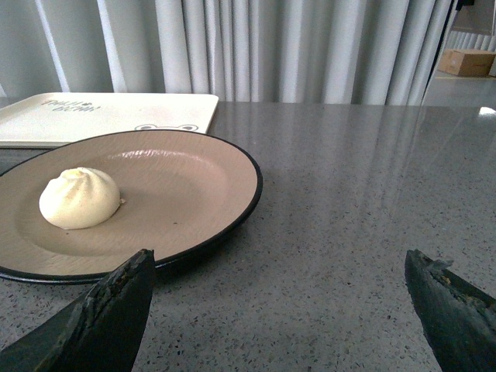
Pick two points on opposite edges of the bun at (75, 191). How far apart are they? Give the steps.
Actual size ~ 5.0 cm
Edge pixels: (67, 170), (90, 227)
Size in the image = sqrt((90 - 67)**2 + (227 - 170)**2) = 61 px
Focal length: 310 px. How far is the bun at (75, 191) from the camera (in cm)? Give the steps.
Distance from the camera = focal length * actual size / size in the image = 310 * 5.0 / 61 = 25.4 cm
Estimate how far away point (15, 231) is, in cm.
22.3
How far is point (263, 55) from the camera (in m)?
0.620
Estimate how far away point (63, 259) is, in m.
0.191
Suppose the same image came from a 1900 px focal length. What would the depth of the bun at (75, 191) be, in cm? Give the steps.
Distance from the camera = focal length * actual size / size in the image = 1900 * 5.0 / 61 = 155.7 cm
